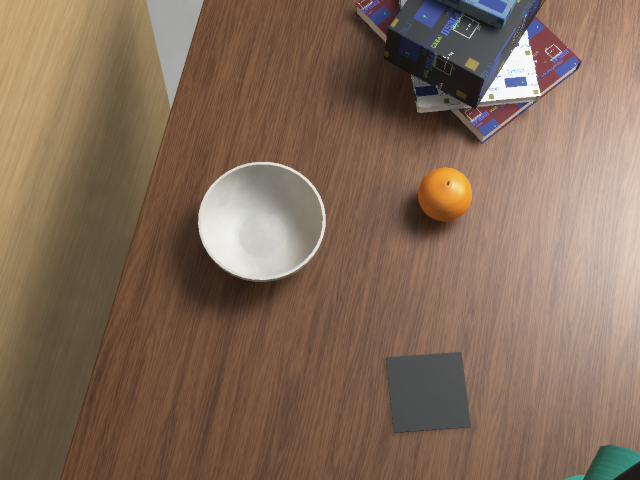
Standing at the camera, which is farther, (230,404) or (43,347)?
(43,347)

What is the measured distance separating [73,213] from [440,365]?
2.124 ft

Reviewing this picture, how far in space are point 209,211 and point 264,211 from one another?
0.066 metres

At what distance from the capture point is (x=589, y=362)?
1253 mm

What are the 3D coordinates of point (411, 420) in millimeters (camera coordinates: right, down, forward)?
(97, 191, 1225)

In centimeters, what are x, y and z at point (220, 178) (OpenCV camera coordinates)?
(-10.9, -6.8, 126.9)

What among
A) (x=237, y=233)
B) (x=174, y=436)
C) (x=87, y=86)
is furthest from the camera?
(x=87, y=86)

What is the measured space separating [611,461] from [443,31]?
50.9 centimetres

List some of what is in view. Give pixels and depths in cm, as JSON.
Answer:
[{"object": "tile", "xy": [428, 392], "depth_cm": 123.6}]

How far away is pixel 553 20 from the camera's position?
1.407 m

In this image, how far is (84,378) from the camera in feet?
6.278

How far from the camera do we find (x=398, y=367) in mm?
1246

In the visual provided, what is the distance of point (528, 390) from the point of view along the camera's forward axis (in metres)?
1.241

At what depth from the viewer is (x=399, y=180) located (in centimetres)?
132.7

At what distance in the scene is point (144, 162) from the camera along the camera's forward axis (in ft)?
6.613

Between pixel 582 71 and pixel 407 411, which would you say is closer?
pixel 407 411

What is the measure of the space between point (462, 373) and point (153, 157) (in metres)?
0.992

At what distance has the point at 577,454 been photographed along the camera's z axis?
1217mm
